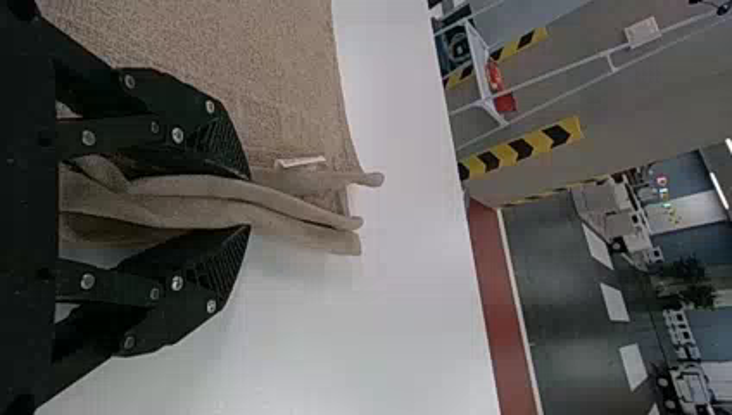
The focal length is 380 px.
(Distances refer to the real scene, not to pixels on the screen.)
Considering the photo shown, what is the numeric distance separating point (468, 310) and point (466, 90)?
220.3cm

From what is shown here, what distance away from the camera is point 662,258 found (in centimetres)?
1115.6

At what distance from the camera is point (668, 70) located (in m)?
1.67

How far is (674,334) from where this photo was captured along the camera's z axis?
10835 millimetres

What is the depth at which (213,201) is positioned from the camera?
18.8 cm

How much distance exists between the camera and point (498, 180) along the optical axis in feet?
7.83

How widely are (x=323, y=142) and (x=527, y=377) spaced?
2833mm

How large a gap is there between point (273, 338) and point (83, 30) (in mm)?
177

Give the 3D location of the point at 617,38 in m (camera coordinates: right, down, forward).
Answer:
(1.219, -0.828, 1.842)

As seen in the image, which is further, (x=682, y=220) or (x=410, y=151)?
(x=682, y=220)

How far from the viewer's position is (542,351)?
2964mm

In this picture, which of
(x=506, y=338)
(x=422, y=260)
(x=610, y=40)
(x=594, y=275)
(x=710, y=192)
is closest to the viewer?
(x=422, y=260)

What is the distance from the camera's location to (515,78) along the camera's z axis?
2.16 m

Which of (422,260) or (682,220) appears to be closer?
(422,260)

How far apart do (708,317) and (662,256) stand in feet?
6.23

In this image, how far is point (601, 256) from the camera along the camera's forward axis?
6.55 m

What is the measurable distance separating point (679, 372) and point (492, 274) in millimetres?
7485

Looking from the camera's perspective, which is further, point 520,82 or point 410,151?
point 520,82

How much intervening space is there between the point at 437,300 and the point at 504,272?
8.873 feet

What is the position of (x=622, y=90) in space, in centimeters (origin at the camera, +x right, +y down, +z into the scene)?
(119.9, -55.0, 177.6)

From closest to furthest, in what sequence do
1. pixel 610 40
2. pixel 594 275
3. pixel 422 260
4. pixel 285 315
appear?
pixel 285 315, pixel 422 260, pixel 610 40, pixel 594 275

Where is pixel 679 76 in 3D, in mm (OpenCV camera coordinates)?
(1359, -569, 1640)

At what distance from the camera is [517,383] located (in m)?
2.42
